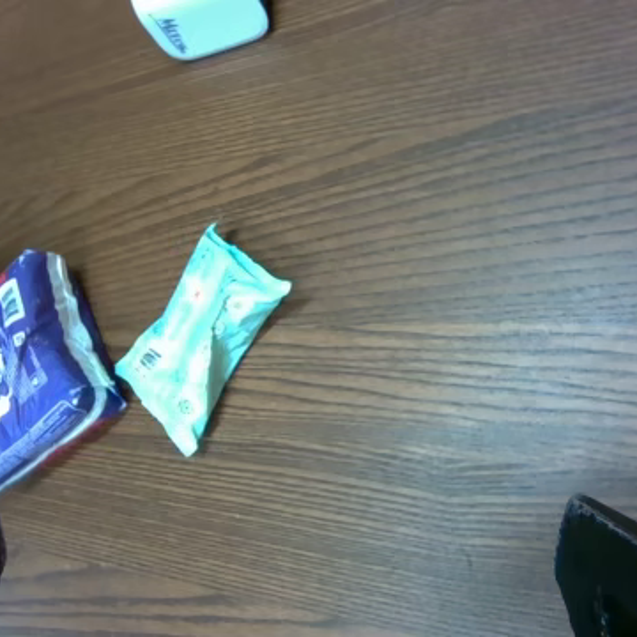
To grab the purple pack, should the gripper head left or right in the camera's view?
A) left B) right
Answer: A
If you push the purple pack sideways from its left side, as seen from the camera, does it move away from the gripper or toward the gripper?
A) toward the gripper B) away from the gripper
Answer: A
